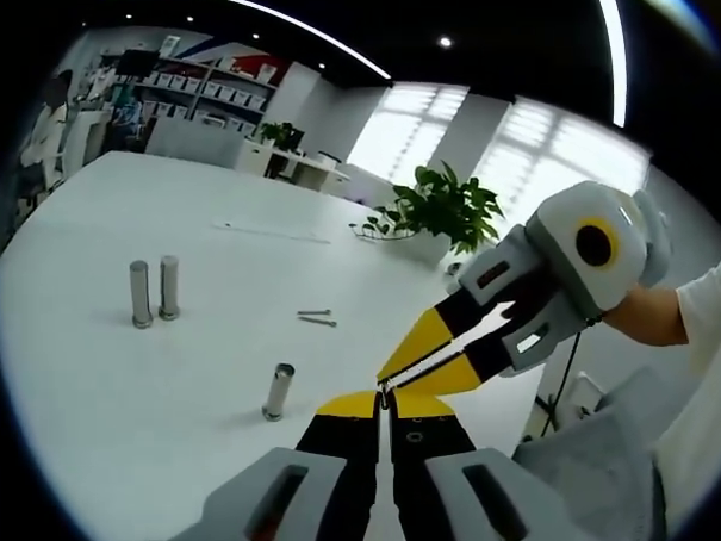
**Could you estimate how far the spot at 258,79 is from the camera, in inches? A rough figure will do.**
Close to 140 inches.

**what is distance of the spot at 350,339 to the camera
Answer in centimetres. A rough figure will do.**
33 centimetres or so.

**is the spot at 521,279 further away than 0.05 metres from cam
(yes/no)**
yes

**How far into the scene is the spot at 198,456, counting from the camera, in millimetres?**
Roughly 114 millimetres.

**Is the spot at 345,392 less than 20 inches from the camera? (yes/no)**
yes

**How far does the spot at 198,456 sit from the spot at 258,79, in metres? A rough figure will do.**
Around 5.51 metres, point to point.

